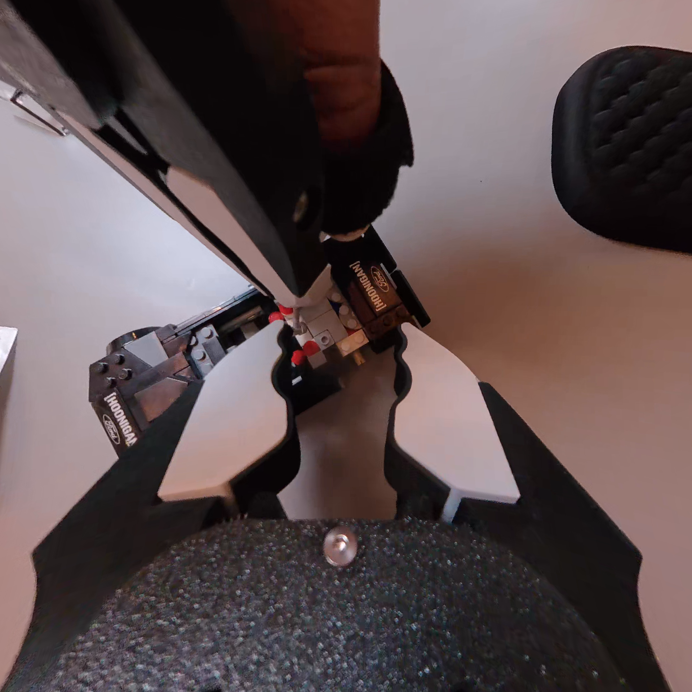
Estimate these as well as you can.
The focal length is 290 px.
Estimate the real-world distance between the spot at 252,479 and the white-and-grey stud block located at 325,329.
~91 millimetres
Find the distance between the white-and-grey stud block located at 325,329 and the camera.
~146 millimetres
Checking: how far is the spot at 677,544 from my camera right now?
~170 millimetres
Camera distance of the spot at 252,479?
~65 millimetres
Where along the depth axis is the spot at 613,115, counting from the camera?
~177 millimetres
